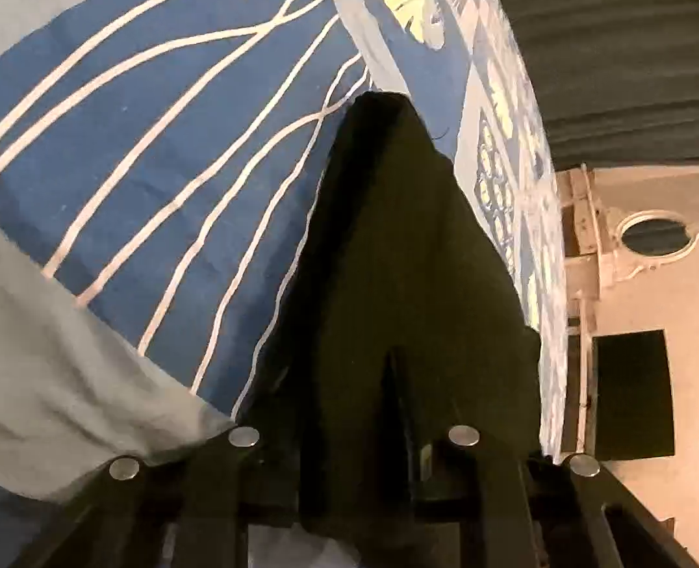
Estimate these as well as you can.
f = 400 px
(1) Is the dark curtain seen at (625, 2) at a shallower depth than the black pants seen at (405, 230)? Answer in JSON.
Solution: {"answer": false}
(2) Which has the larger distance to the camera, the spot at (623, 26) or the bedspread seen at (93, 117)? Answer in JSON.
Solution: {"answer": "spot at (623, 26)"}
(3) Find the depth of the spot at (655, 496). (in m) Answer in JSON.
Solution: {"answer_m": 1.5}
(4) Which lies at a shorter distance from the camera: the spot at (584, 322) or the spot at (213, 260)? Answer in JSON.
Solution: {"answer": "spot at (213, 260)"}
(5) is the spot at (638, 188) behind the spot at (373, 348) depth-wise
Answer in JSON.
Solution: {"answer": true}
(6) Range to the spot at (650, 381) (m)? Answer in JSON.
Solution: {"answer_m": 1.8}
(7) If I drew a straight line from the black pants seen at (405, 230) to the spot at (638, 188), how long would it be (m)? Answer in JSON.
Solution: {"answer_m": 3.9}
